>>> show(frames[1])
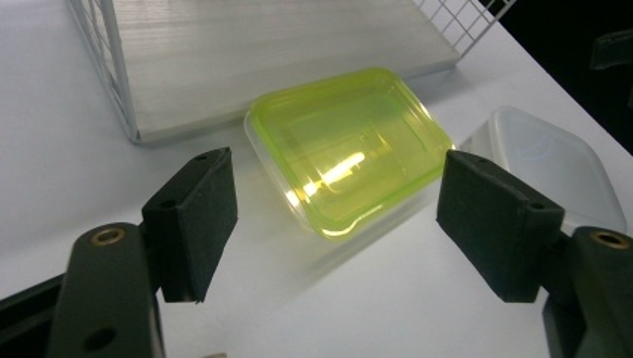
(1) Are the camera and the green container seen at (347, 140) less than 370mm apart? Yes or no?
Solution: Yes.
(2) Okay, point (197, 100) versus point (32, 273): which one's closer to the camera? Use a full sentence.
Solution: In this photo, of point (197, 100) and point (32, 273), the one closer to the camera is point (32, 273).
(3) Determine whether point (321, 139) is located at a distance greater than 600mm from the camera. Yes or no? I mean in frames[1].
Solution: No.
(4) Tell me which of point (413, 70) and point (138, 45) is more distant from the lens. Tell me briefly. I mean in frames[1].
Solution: For point (413, 70) versus point (138, 45), the deeper object is point (413, 70).
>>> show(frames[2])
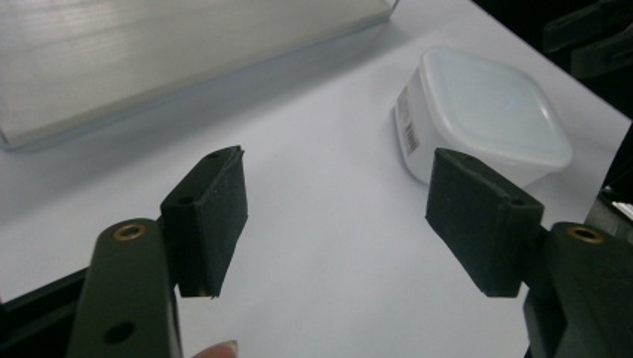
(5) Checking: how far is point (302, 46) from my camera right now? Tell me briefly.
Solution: From the viewpoint of this photo, point (302, 46) is 319mm away.
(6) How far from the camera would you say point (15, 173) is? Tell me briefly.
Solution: Looking through the camera, point (15, 173) is about 188mm away.
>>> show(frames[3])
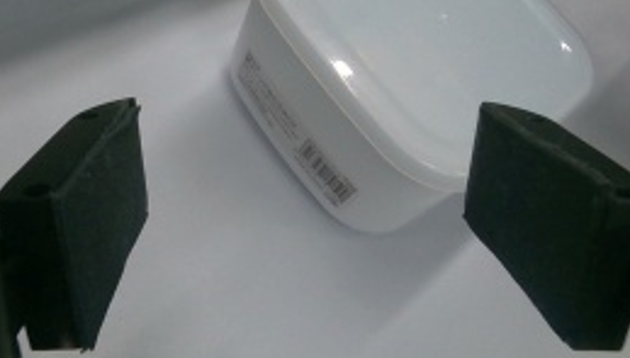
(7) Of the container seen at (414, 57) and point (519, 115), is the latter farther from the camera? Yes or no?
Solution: No.
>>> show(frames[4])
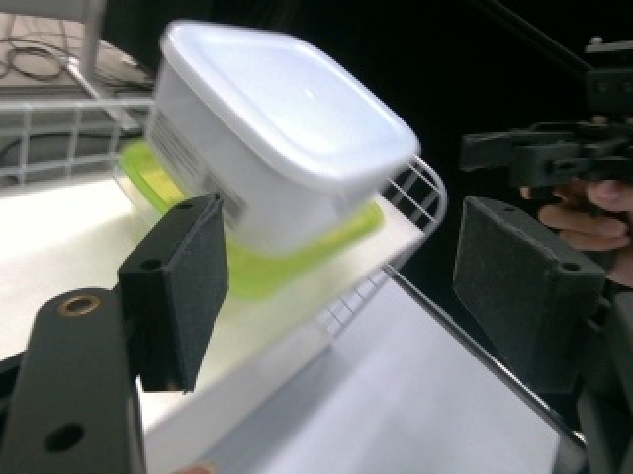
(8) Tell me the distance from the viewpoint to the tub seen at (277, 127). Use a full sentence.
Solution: Seen from the camera, the tub seen at (277, 127) lies at a depth of 189mm.
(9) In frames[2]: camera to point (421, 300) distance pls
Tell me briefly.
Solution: Along the camera's viewing axis, point (421, 300) is 223mm out.
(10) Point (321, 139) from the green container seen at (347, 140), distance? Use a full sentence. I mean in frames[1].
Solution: The real-world distance between point (321, 139) and the green container seen at (347, 140) is approximately 24mm.
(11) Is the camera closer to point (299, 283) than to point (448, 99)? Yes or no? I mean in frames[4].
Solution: Yes.
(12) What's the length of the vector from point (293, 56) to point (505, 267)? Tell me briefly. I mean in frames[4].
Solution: The estimated distance from point (505, 267) to point (293, 56) is 210mm.
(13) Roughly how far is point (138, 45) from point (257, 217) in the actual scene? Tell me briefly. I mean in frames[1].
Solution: The 3D distance between point (138, 45) and point (257, 217) comes to 165mm.
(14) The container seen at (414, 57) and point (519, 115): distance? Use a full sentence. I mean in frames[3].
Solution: Measured point to point, the container seen at (414, 57) and point (519, 115) are 87mm apart.
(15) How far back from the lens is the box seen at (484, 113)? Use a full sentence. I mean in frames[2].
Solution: The box seen at (484, 113) lies at roughly 246mm from the camera.
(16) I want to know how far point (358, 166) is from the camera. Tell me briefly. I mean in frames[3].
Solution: The camera sees point (358, 166) at a depth of 180mm.
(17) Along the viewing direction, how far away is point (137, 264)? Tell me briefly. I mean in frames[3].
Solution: Point (137, 264) lies at roughly 177mm from the camera.
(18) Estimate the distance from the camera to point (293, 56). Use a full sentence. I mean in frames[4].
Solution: Relative to the camera, point (293, 56) sits at a depth of 259mm.
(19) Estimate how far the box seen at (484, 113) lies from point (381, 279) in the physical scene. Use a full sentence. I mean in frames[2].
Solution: Measured point to point, point (381, 279) and the box seen at (484, 113) are 148mm apart.
